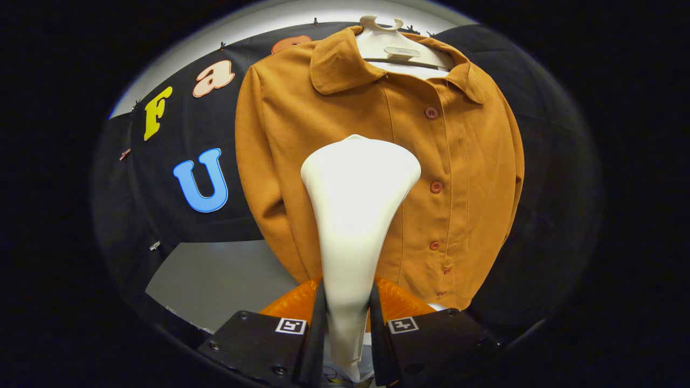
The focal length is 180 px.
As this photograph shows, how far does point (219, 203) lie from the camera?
0.642 m

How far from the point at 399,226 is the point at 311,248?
0.357ft

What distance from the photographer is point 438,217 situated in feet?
0.665

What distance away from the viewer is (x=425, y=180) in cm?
18.7

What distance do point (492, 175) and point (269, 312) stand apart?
30.2 centimetres

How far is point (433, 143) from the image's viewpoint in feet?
0.559

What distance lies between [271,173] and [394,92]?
0.165m

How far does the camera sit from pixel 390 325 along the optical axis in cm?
6.1

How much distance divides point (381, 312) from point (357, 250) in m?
0.048

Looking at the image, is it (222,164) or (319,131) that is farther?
(222,164)

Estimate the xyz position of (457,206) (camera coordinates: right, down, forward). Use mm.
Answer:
(143, 8, 199)

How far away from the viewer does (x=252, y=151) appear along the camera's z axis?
170 mm

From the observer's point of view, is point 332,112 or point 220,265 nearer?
point 332,112

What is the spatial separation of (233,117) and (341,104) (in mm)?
661

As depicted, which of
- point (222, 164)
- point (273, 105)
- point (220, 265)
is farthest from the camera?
point (222, 164)

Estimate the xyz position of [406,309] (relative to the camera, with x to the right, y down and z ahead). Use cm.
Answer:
(3.3, 7.2, 8.0)

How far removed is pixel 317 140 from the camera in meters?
0.164

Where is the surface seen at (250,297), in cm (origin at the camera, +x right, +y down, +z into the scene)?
(-16.4, 18.4, 21.9)

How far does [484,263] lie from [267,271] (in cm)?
39.3

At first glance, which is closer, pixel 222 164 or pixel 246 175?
pixel 246 175

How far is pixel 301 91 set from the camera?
0.472ft

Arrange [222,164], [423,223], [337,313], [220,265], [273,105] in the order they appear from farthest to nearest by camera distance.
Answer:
[222,164]
[220,265]
[423,223]
[273,105]
[337,313]

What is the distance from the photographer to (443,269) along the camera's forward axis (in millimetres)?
226
